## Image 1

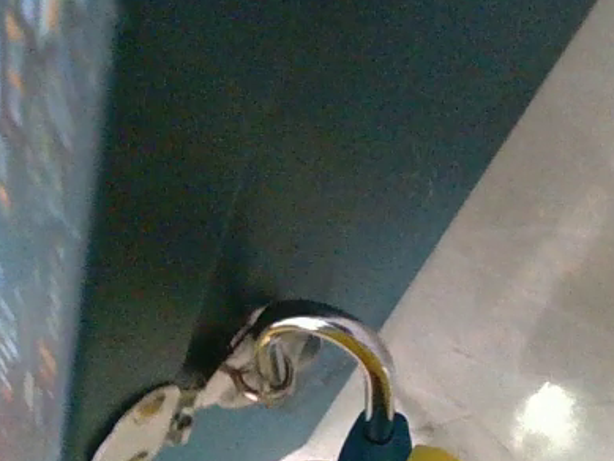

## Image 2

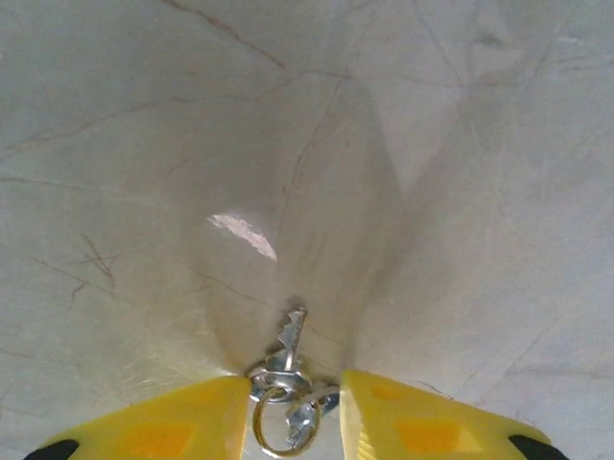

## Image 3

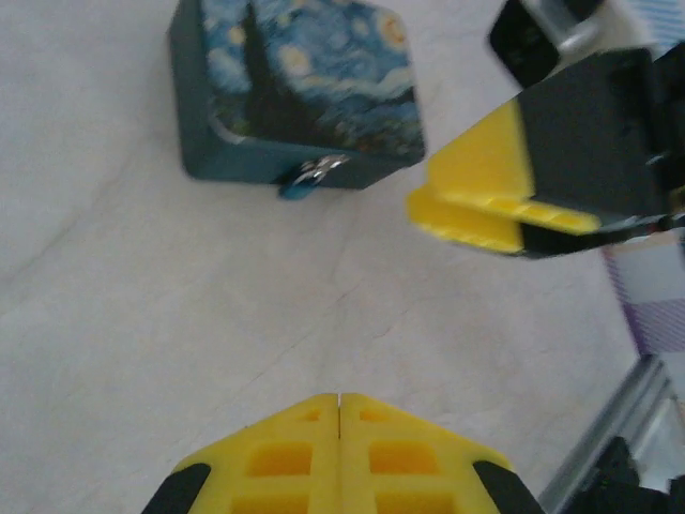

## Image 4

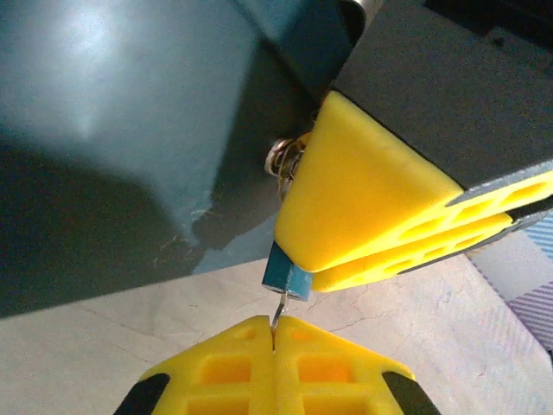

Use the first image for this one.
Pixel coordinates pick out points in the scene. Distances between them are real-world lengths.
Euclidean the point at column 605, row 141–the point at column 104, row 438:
8.2 cm
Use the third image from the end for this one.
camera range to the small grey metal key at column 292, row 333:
8.2 cm
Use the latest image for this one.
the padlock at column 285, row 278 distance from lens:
8.5 cm
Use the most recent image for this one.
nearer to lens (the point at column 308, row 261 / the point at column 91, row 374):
the point at column 308, row 261
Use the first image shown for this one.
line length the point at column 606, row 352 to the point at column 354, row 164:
5.7 cm
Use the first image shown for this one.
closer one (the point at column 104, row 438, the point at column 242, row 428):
the point at column 104, row 438
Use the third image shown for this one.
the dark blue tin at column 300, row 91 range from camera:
27.0 cm
